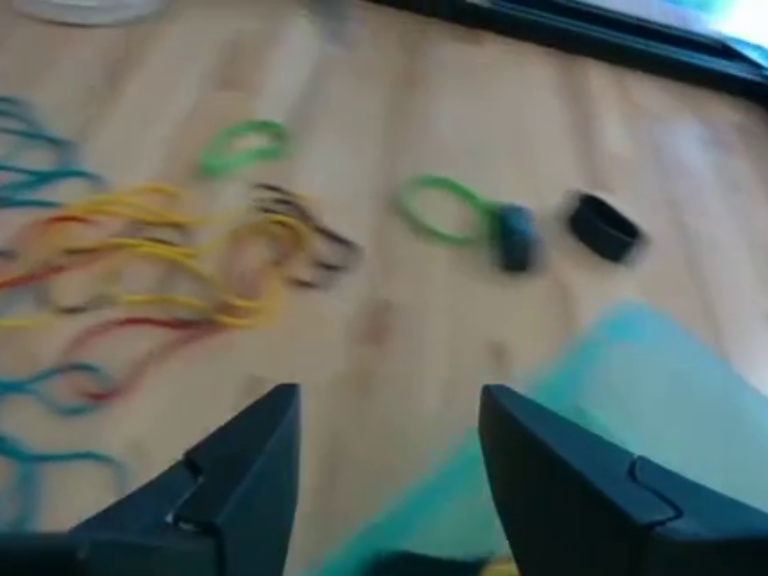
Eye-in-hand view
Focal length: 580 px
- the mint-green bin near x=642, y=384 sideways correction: 0.148 m right.
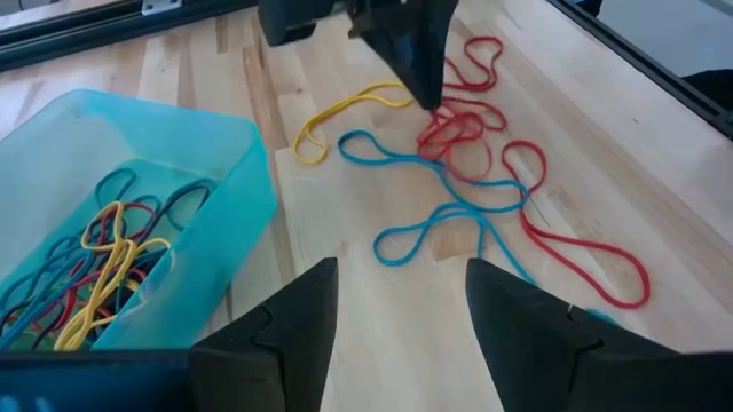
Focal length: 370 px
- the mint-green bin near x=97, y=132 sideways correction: 0.235 m left.
